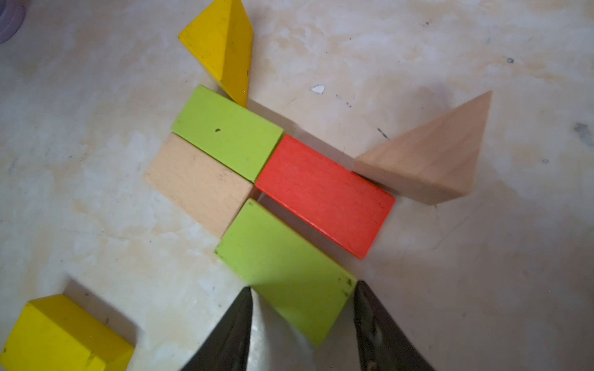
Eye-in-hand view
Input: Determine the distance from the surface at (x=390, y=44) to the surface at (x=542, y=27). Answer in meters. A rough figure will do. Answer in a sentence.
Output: The surface at (x=390, y=44) and the surface at (x=542, y=27) are 0.08 meters apart.
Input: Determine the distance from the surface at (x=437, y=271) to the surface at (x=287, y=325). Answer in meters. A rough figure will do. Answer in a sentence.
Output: The surface at (x=437, y=271) and the surface at (x=287, y=325) are 0.07 meters apart.
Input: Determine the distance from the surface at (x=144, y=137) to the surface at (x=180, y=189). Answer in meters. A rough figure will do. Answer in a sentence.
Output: The surface at (x=144, y=137) and the surface at (x=180, y=189) are 0.06 meters apart.
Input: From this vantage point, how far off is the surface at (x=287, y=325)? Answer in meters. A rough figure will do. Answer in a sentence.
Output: The distance from the camera to the surface at (x=287, y=325) is 0.10 meters.
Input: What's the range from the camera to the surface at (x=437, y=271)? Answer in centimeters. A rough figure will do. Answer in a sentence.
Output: The surface at (x=437, y=271) is at a depth of 9 centimeters.
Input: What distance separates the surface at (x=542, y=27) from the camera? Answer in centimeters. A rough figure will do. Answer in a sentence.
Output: The surface at (x=542, y=27) lies at roughly 11 centimeters from the camera.
